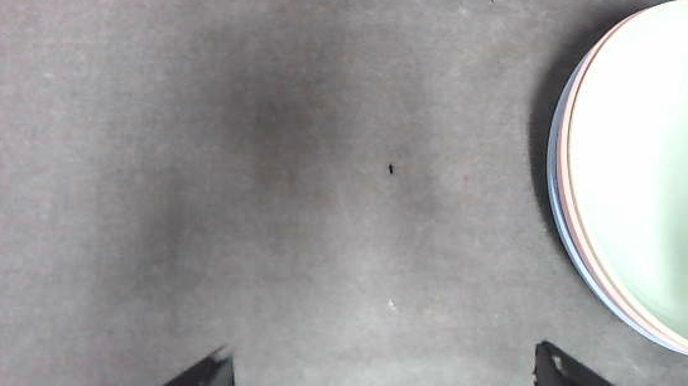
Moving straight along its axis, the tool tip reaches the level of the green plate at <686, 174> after 23cm.
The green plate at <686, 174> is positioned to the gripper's right.
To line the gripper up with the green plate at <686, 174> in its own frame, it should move 18cm right and 2cm down.
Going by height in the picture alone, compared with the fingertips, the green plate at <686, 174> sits higher.
